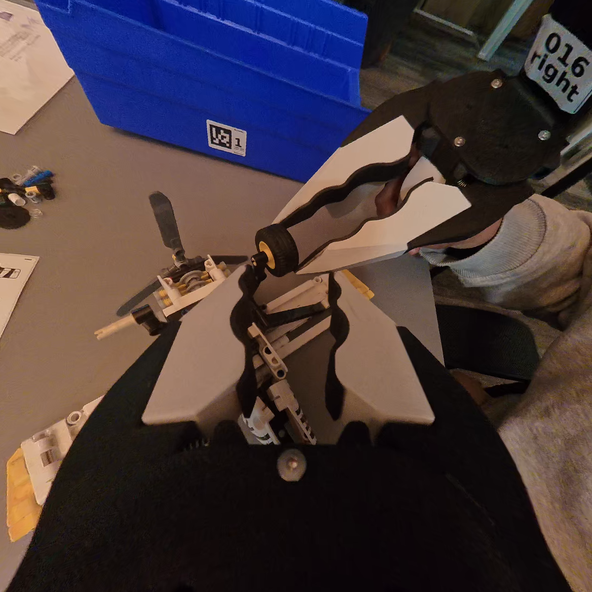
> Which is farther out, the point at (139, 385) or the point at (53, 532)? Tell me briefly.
The point at (139, 385) is farther.
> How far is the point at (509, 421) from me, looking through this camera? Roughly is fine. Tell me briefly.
It's 9 inches away.
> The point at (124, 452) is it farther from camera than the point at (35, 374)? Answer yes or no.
no
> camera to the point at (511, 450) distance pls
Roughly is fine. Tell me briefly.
Somewhere near 9 inches.
